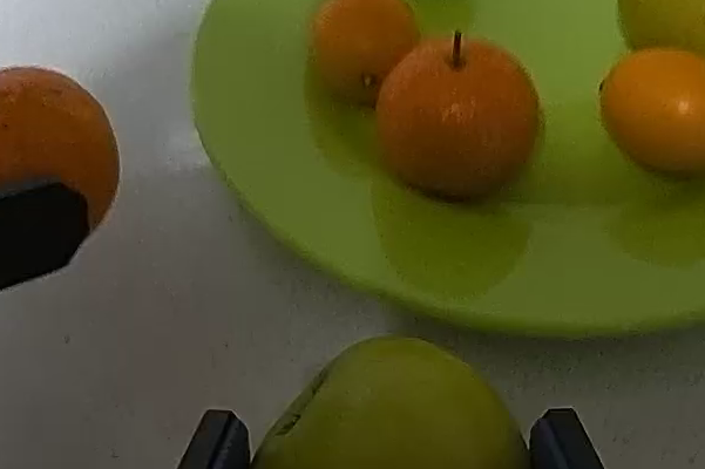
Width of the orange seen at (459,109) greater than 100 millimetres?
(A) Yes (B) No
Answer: B
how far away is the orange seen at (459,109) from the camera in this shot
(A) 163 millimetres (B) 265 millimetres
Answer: A
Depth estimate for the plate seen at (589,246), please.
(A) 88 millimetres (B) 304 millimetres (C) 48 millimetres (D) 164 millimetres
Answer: D
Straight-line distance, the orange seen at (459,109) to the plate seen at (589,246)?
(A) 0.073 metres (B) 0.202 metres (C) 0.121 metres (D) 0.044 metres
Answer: D
